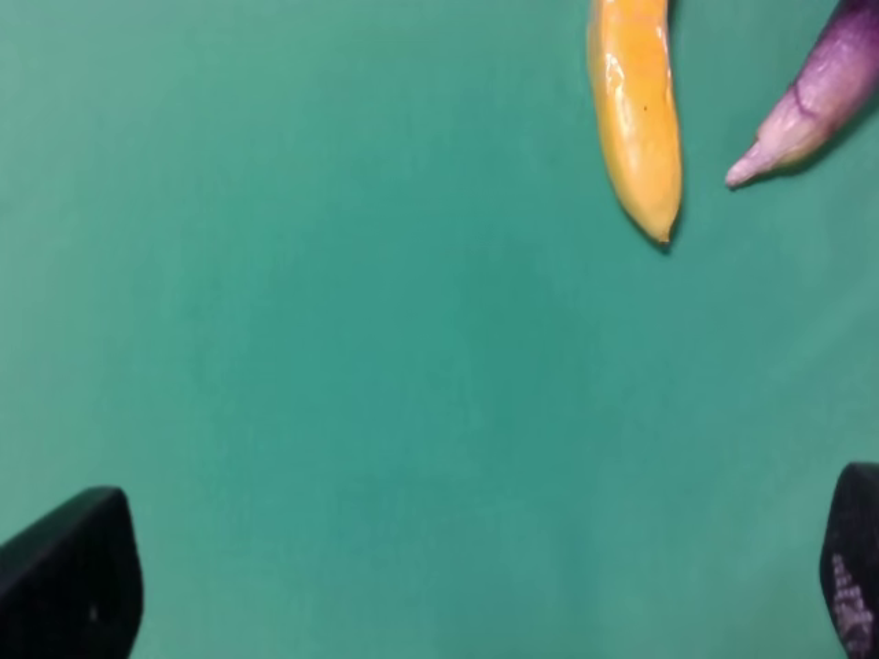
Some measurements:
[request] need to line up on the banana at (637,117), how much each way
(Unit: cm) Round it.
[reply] 8 cm to the right, 2 cm up.
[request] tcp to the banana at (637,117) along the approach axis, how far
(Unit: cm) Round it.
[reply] 26 cm.
